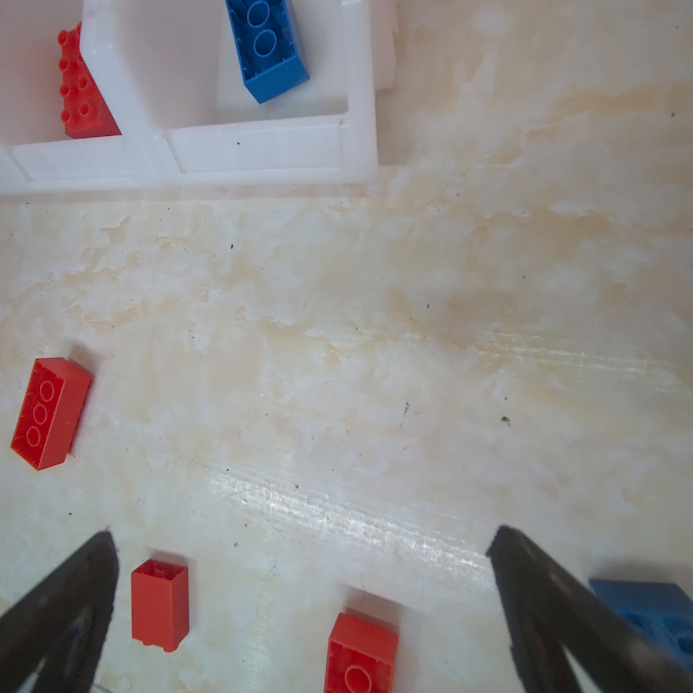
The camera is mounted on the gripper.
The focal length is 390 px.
Prompt: Left or right: which way must the jaws travel to line up with the blue brick at (266, 37)?
Response: Left

Prompt: Approach-axis distance from fingertips to the blue brick at (266, 37), please. (in mm) Roughly is fine.
Response: ~185 mm

Prompt: How far is the blue brick at (266, 37) displaced vertically from the end effector's aim, in the end effector frame? (in mm) Roughly is fine.
Response: Up: 125 mm

